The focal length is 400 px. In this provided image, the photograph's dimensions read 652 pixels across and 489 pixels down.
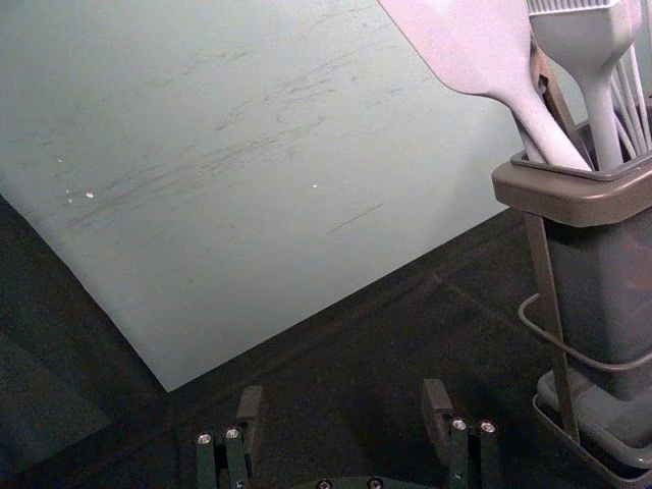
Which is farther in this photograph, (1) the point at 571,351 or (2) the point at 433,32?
(1) the point at 571,351

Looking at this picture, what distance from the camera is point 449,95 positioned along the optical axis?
73.9 cm

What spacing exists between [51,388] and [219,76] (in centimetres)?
51.2

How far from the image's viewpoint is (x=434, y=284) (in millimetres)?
404

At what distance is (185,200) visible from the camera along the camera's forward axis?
2.110 ft

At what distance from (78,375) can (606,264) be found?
673mm

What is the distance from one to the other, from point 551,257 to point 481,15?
4.24 inches

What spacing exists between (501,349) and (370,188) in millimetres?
468

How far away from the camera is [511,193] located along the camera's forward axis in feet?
0.58

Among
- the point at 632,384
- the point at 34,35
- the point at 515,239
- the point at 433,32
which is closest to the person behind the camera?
the point at 433,32

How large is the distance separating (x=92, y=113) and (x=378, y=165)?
18.19 inches

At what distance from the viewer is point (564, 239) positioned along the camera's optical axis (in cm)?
16.8

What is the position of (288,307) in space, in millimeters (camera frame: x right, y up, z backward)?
(-74, -131, -764)

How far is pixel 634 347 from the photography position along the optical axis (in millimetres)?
173

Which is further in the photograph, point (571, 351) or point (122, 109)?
point (122, 109)

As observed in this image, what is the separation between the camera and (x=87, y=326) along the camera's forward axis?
0.60 metres

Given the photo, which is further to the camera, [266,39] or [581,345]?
[266,39]

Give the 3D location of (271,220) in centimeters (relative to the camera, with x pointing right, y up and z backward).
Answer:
(-9.8, 3.1, -69.9)

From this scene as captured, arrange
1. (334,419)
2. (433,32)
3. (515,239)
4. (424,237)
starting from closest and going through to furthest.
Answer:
(433,32)
(334,419)
(515,239)
(424,237)

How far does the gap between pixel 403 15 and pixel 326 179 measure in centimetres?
56.4

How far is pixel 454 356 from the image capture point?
0.33 m

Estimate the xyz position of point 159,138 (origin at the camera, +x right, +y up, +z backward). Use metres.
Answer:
(-0.254, 0.152, -0.604)

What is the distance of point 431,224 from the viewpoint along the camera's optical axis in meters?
0.81
